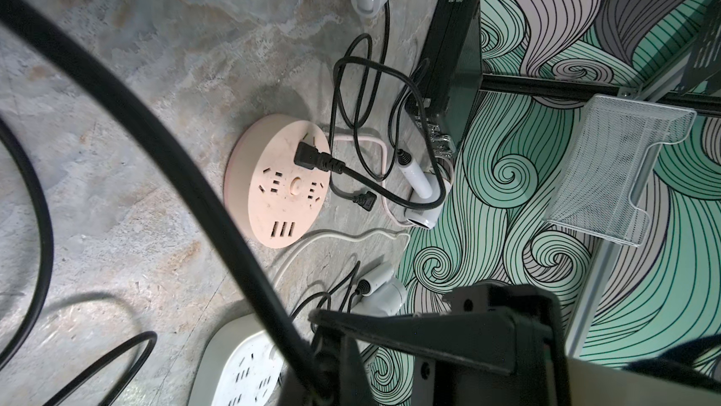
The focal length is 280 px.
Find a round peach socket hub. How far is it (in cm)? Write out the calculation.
Location: (275, 193)
Edges: (253, 237), (301, 120)
Size in pixels = sqrt((301 - 253)^2 + (237 - 120)^2) = 126 px
Actual size ≈ 9.6 cm
Distance from the camera = focal length * actual size / size in pixels = 280 * 9.6 / 126 = 21.3 cm
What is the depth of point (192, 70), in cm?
17.7
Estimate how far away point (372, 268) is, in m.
0.59
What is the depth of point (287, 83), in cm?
24.8
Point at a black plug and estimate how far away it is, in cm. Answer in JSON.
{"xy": [365, 200], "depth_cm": 42.9}
